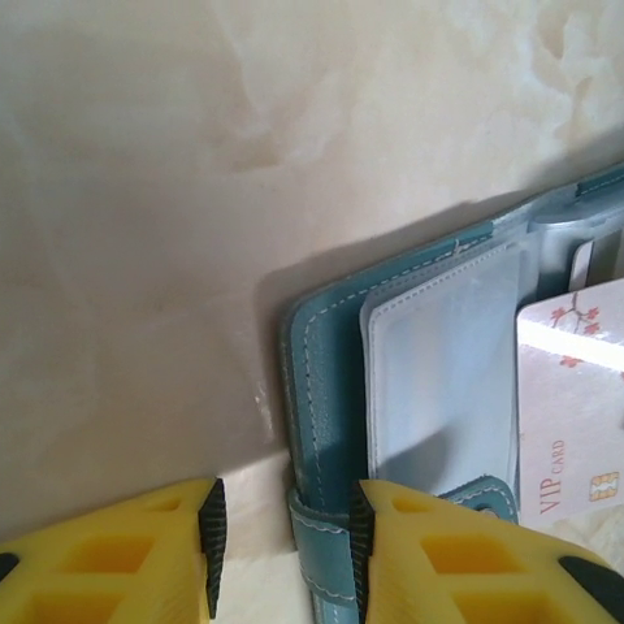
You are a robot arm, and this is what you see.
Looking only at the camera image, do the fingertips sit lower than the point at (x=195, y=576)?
Nope
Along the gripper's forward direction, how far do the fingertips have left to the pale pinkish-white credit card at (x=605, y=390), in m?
~0.046 m
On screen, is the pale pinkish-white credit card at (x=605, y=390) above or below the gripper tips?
Above
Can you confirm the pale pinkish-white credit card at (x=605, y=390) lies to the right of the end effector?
Yep
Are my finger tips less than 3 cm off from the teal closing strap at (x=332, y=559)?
Yep
